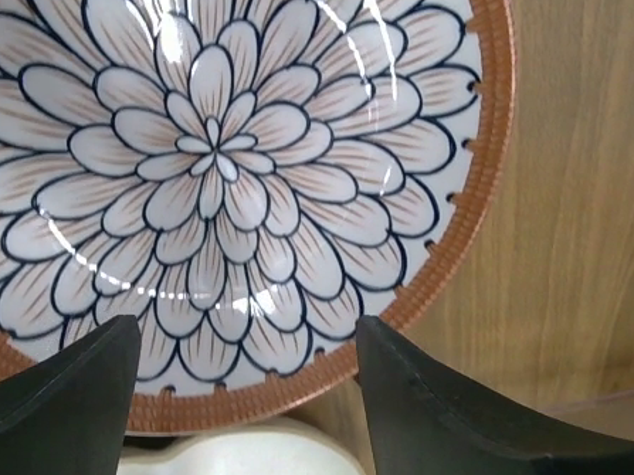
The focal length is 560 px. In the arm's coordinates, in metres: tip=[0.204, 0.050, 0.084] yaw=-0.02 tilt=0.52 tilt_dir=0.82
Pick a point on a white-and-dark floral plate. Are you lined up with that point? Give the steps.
White-and-dark floral plate: pixel (219, 126)
Spot straight below the gripper: (186, 230)
Gap right in the picture ≈ 0.014 m
Gap up in the picture ≈ 0.037 m
Picture right, in the arm's axes = (cos(yaw), sin(yaw)) = (cos(-0.02), sin(-0.02)) = (1.000, -0.020)
Picture up, in the arm's axes = (-sin(yaw), cos(yaw)) = (0.020, 1.000)
Move = gap right × picture right + gap up × picture up = 0.014 × (1.000, -0.020) + 0.037 × (0.020, 1.000) = (0.015, 0.037) m
Target = tip + move = (0.204, 0.050) + (0.015, 0.037) = (0.219, 0.087) m
Distance to move = √(0.015² + 0.037²) = 0.040 m
Lined up (within 0.02 m)? 0.040 ≥ 0.02, so no
